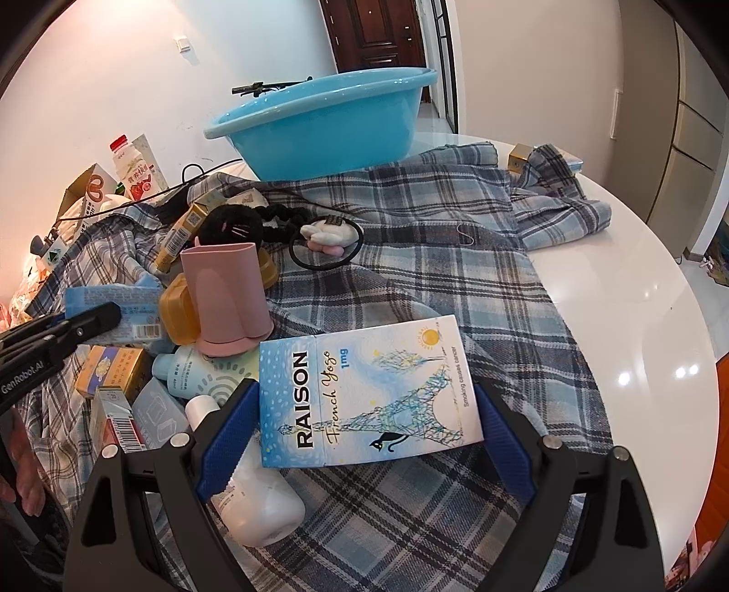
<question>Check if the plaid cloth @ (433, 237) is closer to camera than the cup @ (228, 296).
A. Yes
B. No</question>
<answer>B</answer>
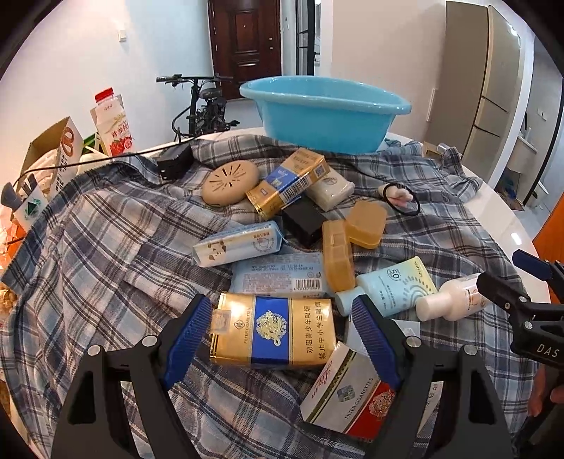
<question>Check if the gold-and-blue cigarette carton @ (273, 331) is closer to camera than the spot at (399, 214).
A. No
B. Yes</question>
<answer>B</answer>
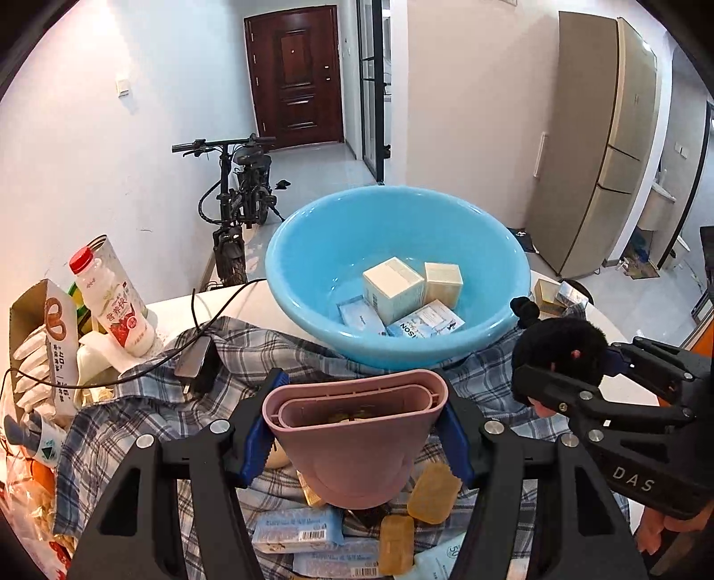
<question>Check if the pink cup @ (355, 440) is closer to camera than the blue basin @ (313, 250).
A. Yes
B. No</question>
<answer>A</answer>
